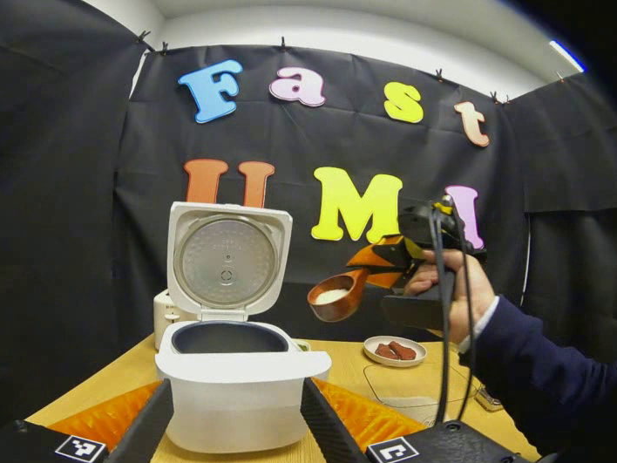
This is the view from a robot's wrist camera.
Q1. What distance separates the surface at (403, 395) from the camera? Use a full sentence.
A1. The surface at (403, 395) is at a depth of 491 mm.

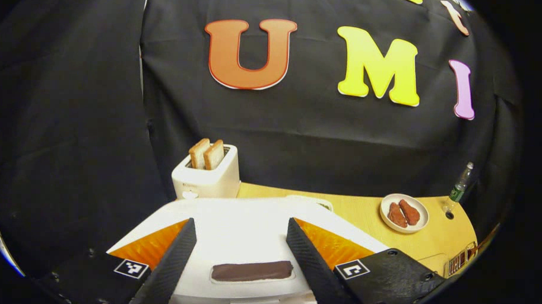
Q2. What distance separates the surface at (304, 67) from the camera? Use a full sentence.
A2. The surface at (304, 67) is at a depth of 556 mm.

